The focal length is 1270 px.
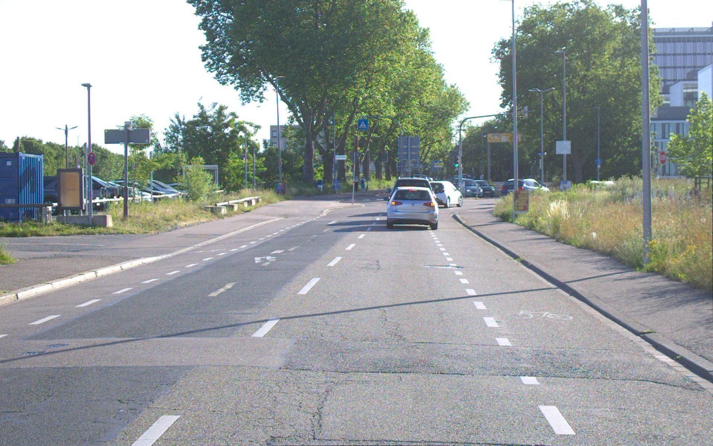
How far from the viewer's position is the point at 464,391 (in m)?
9.18

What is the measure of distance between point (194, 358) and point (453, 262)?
12.5 m

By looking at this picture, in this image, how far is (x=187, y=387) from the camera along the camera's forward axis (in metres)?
9.36

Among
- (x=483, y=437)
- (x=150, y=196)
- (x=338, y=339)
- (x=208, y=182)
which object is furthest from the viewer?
(x=208, y=182)

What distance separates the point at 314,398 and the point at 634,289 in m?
9.41

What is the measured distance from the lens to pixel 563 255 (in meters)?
24.7

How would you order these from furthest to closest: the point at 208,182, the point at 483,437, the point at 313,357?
the point at 208,182 → the point at 313,357 → the point at 483,437

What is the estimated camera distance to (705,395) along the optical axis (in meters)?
9.43

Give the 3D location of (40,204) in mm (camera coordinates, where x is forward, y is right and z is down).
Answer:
(40934, -10094, -442)

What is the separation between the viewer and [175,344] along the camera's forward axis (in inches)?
456

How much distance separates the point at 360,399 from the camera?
878 cm

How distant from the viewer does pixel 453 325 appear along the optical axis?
13293 mm

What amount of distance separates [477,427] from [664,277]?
11761 mm

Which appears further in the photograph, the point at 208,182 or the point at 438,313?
the point at 208,182

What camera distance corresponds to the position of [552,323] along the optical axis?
543 inches

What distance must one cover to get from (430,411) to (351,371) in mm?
1684

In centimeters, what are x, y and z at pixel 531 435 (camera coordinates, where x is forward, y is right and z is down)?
(776, 108, 131)

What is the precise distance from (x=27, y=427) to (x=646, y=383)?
479cm

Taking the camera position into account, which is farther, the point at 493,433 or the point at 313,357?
the point at 313,357

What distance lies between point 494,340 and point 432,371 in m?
2.20

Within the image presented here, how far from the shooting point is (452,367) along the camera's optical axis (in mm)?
10305

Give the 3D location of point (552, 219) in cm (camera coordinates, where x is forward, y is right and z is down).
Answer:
(3959, 615, 1)

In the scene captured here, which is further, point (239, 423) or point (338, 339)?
point (338, 339)
